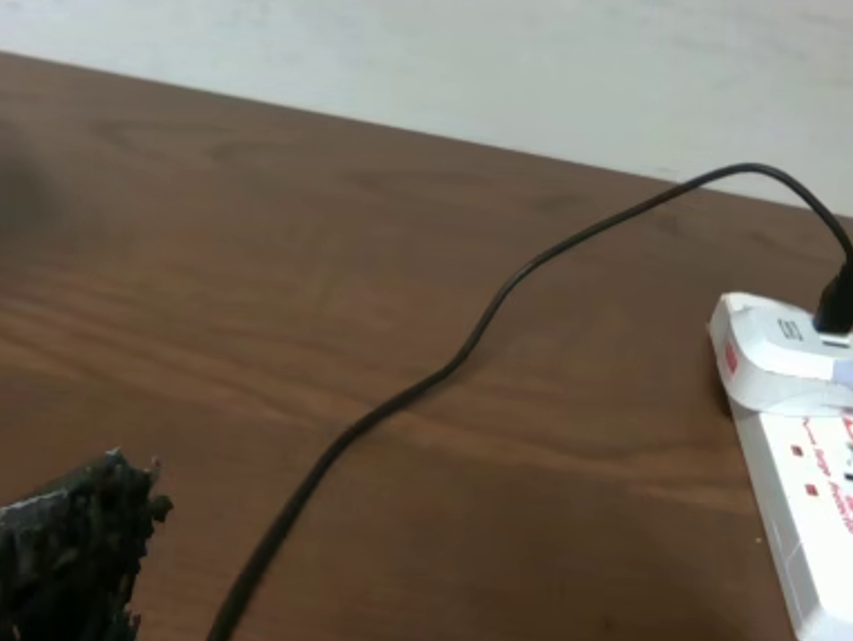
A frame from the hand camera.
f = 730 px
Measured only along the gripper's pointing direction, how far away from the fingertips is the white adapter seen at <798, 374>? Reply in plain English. In the pointing direction, the distance still to close between the jaws and the white adapter seen at <798, 374> is 20.6 cm.
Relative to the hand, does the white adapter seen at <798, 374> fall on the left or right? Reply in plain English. The side of the gripper that the white adapter seen at <798, 374> is on is the right.
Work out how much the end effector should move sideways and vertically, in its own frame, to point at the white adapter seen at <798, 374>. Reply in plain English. Aligning the claw with the white adapter seen at <798, 374> in the gripper's own frame takes 13.8 cm right and 11.3 cm down.
